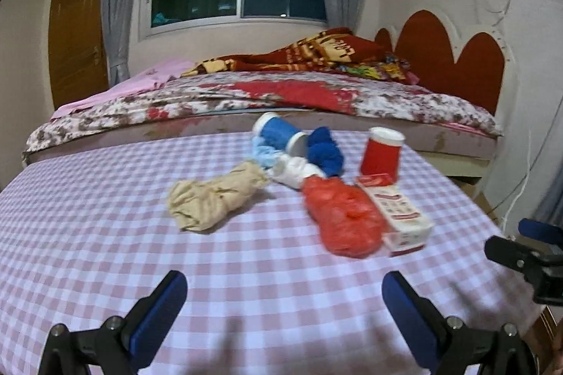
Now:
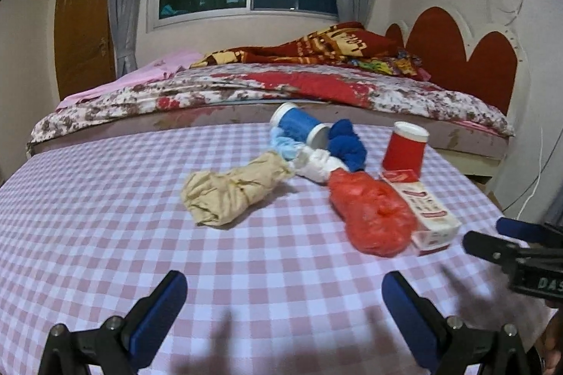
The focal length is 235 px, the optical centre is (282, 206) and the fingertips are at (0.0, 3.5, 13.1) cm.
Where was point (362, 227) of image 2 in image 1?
[332, 229]
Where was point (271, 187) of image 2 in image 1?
[249, 194]
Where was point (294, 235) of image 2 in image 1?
[271, 238]
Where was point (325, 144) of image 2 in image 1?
[304, 151]
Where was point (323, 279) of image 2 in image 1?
[298, 279]
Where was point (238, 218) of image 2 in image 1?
[218, 223]
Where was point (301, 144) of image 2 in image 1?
[280, 152]
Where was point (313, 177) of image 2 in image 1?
[290, 184]
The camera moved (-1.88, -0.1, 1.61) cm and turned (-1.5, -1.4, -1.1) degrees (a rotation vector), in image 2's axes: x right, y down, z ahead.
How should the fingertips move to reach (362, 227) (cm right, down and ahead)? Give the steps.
In image 1: (332, 229)
Lens distortion: too large to triangulate
Depth by eye ≈ 19.6 cm
Right of the camera ≈ 7.0 cm
Down from the camera ≈ 1.8 cm
Offset = (right, down, depth) - fingertips = (7.0, 1.8, 19.6) - (0.0, 3.5, 13.1) = (7.0, -1.7, 6.5) cm
Between the fingers? no
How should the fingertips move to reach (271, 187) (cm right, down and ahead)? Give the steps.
In image 1: (249, 194)
Lens distortion: small
Corrected for the turn = (249, 194) rotated by (1.5, 1.4, 1.1) degrees = (255, 187)
Parallax in x = 255 - 271 = -16 px
Pixels from centre = 255 - 282 = -27 px
Depth = (focal length · move right - pixels from centre · move ahead) / parallax = (235 · (-1.88) - (-27) · 1.61) / (-16) = (-441.8 - (-43.47)) / (-16) = -398.33 / (-16) = 24.9 cm
Right of the camera = (x - centre x) · depth / focal length = (271 - 282) · 24.9 / 235 = -1.2 cm
Down from the camera = (y - centre y) · depth / focal length = (187 - 206) · 24.9 / 235 = -2.0 cm
Offset = (right, down, depth) - fingertips = (-1.2, -2.0, 24.9) - (0.0, 3.5, 13.1) = (-1.2, -5.5, 11.8) cm
Between the fingers? no
